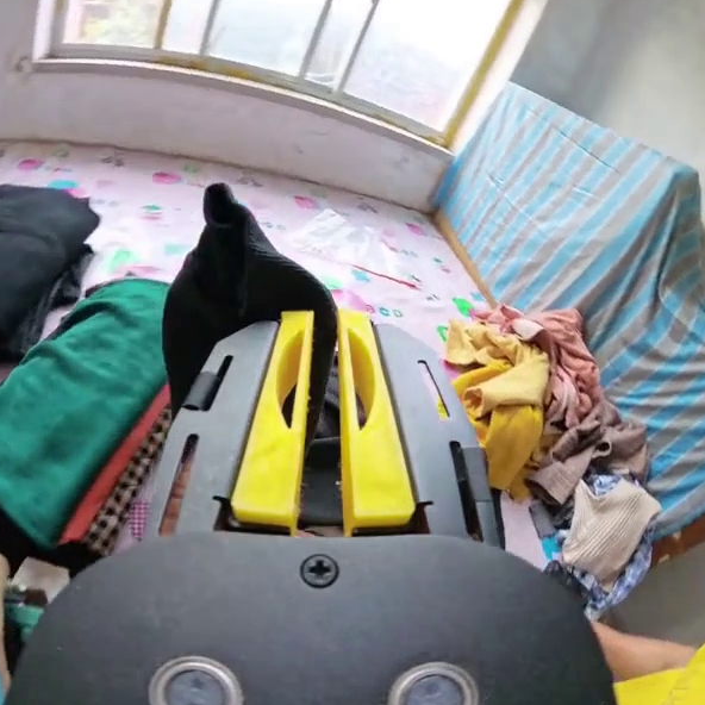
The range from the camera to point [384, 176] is 190 centimeters.
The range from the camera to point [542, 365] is 100 centimeters.
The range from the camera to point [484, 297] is 166 centimeters.
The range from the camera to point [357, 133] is 164 centimeters.
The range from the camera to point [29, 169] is 91 centimeters.
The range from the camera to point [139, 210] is 103 centimeters.
